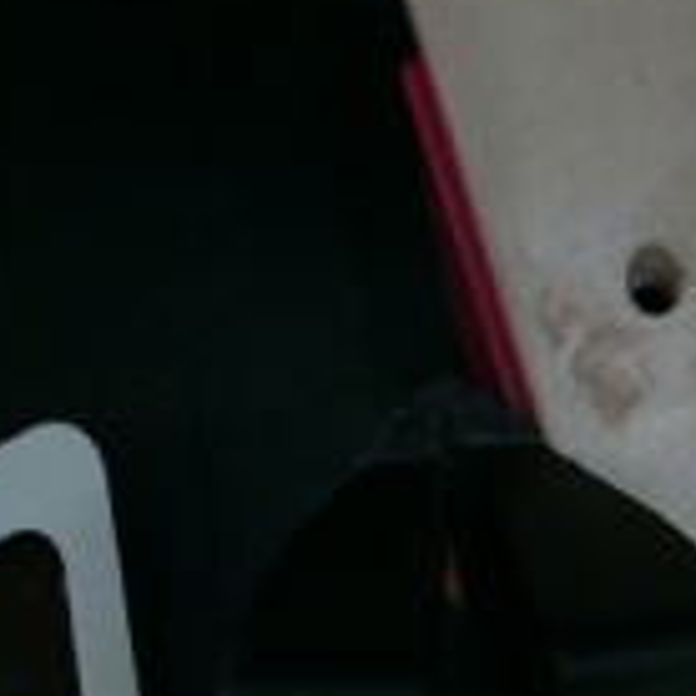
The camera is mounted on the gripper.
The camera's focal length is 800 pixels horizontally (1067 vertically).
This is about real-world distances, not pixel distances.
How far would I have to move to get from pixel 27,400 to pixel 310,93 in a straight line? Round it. 0.12 m
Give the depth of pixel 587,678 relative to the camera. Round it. 0.07 m
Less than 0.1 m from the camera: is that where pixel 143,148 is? nope
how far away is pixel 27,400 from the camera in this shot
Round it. 0.27 m
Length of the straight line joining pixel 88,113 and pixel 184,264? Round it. 0.07 m
